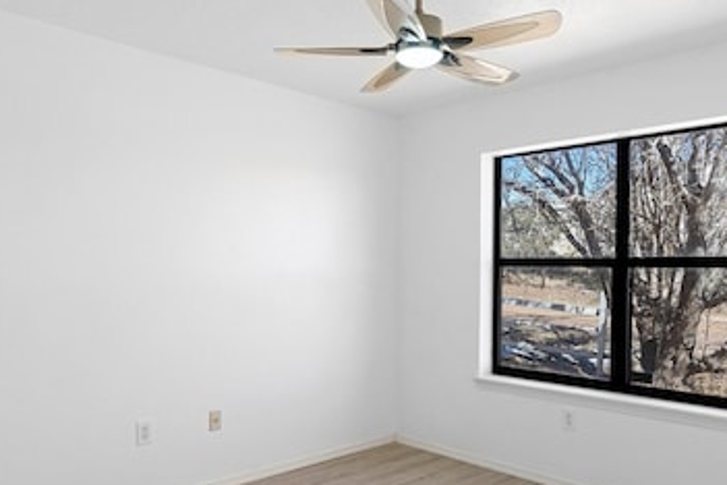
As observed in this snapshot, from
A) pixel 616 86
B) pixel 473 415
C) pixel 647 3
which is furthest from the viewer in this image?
pixel 473 415

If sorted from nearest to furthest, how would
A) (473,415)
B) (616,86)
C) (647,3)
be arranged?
(647,3)
(616,86)
(473,415)

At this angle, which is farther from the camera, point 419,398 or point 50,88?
point 419,398

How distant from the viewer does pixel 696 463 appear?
3.25 metres

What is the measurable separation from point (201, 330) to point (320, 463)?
125 cm

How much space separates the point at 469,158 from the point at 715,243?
5.40 feet

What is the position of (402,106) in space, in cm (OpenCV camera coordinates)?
(28, -95, 467)

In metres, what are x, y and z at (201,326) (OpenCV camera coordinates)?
(-0.92, 0.48, 3.77)

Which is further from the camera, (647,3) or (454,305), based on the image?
(454,305)

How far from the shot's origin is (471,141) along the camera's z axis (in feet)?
14.6

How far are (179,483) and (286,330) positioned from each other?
1100 mm

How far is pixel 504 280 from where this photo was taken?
445 cm

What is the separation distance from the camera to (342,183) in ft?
15.0

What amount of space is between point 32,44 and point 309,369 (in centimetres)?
241

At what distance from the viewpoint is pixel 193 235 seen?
12.3 ft

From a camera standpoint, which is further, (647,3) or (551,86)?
(551,86)

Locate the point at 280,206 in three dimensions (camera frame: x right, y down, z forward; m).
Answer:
(-0.52, -0.22, 4.20)

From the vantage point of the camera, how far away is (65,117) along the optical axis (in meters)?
3.28

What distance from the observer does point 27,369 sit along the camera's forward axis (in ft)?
10.2

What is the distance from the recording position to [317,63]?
372 cm

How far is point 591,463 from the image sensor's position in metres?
3.68

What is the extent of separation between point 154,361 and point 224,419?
1.89 feet

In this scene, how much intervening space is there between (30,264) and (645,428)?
323 cm
